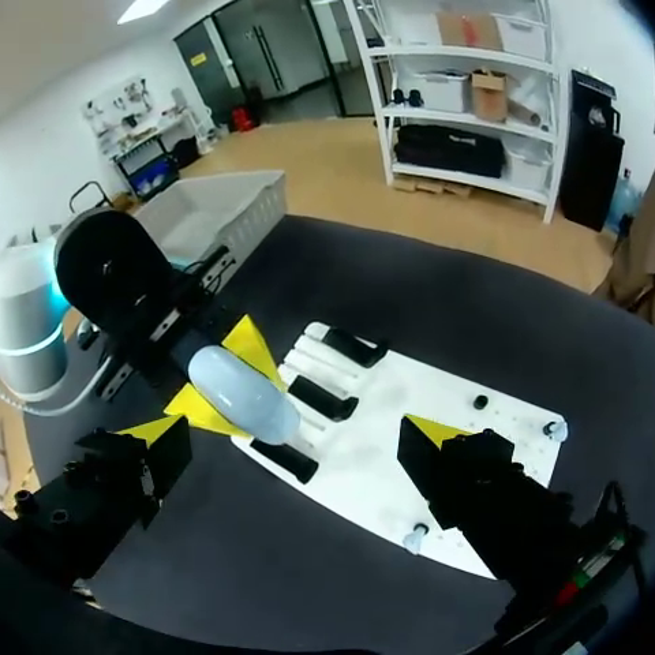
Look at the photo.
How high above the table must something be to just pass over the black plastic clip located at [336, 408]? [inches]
1.5

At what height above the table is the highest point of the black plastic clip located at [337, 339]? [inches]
1.3

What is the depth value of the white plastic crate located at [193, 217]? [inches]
23.6

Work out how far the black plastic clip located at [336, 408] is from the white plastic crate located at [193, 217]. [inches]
21.8

